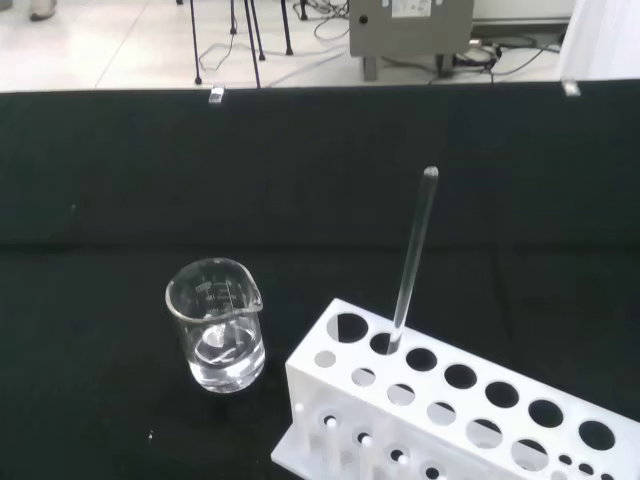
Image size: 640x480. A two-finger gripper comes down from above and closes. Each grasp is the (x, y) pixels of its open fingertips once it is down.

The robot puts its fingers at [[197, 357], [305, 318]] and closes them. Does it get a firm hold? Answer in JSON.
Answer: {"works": false, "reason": "slips"}

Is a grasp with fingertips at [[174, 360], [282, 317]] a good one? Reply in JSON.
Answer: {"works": true}

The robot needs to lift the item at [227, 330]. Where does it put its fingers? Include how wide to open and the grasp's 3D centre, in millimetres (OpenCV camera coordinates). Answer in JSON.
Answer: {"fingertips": [[159, 326], [270, 297]], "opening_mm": 90, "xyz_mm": [-86, 57, 493]}

